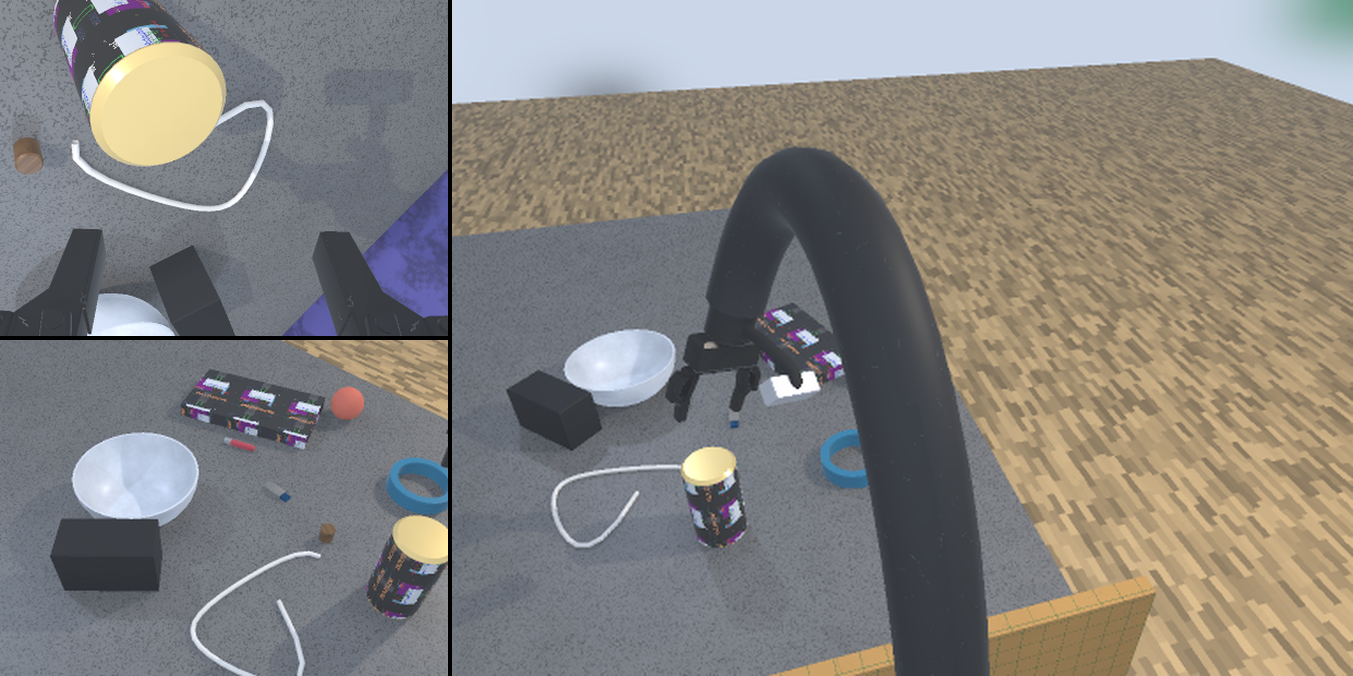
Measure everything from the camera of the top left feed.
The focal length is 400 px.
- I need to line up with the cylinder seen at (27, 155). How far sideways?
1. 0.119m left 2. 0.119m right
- 1.
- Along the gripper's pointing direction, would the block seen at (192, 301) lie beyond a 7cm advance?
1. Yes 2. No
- 1.
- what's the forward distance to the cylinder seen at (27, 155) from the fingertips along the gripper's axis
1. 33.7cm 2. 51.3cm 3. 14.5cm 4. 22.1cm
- 3.
